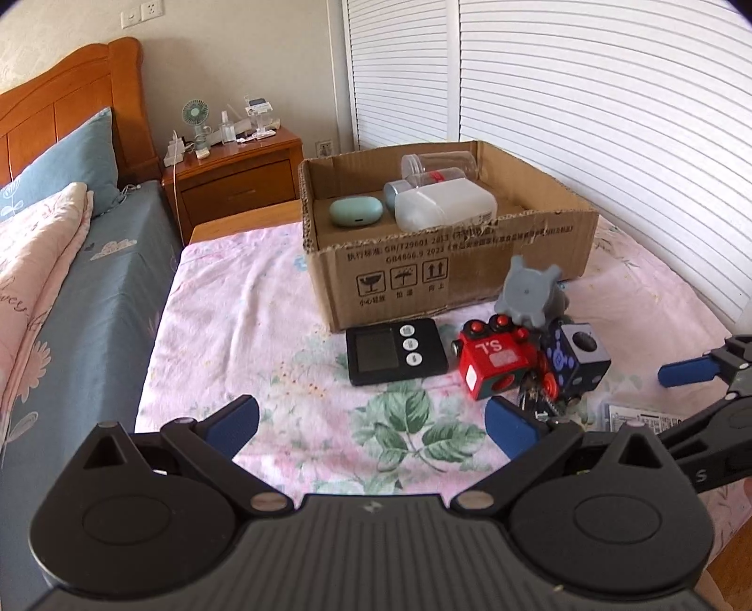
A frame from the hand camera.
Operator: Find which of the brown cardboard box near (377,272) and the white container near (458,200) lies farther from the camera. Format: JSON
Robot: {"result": "white container"}
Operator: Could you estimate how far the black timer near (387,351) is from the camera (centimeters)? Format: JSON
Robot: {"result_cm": 24.9}
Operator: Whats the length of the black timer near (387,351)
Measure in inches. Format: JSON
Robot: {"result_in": 2.7}
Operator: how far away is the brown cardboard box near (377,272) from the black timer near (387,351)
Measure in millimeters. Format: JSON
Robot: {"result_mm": 56}
